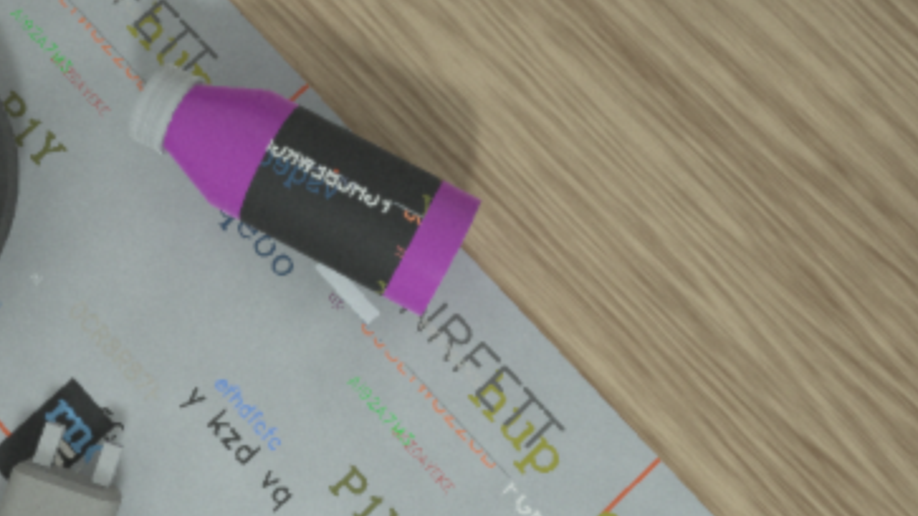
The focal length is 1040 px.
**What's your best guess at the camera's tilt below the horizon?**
83 degrees

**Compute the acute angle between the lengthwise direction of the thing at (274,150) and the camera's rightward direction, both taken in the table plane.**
27 degrees

